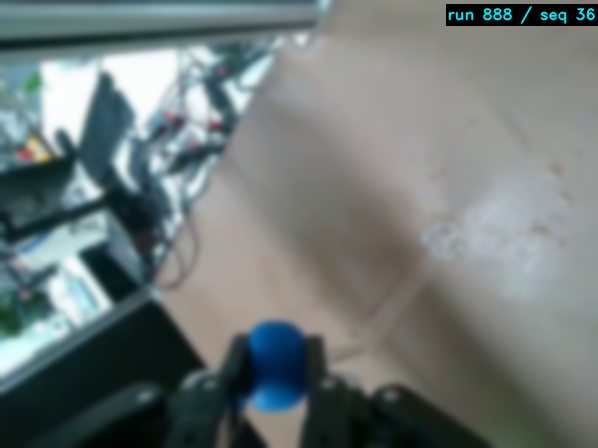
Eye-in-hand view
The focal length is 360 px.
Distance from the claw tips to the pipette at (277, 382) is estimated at 0.026 m.
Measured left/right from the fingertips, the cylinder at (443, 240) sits 0.217 m to the right.
